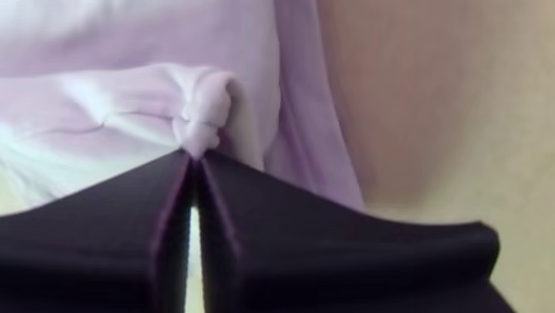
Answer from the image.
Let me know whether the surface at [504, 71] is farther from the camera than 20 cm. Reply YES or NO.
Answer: NO
